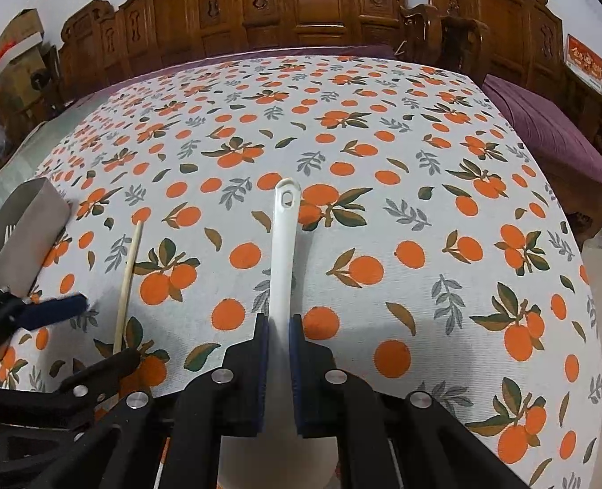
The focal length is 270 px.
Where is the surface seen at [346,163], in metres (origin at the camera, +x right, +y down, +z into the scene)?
(0.040, -0.070, 0.230)

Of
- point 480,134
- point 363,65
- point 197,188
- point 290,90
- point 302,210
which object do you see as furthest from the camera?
point 363,65

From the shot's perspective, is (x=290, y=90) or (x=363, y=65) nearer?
(x=290, y=90)

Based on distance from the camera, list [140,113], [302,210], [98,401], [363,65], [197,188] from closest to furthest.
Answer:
[98,401]
[302,210]
[197,188]
[140,113]
[363,65]

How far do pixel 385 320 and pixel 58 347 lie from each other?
0.239 m

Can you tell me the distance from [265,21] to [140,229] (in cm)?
114.6

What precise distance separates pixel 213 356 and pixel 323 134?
226mm

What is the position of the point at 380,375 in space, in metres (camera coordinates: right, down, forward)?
(0.043, 0.068, 0.128)

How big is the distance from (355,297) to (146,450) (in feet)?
0.434

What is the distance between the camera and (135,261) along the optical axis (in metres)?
0.183

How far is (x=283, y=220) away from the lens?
0.151 m

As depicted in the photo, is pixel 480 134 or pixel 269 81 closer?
pixel 480 134

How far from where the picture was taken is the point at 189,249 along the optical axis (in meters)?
0.186

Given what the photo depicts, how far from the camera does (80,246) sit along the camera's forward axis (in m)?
0.200

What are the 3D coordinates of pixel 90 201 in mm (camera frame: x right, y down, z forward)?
(-235, -52, 239)

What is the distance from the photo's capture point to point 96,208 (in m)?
0.230

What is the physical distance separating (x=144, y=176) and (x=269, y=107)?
17.2 centimetres

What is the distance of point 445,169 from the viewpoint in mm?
222

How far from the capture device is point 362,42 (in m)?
0.861

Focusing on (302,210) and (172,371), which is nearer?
(172,371)

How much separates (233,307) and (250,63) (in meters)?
0.510

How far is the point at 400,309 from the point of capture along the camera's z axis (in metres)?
0.150

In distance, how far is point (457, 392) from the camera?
0.116m
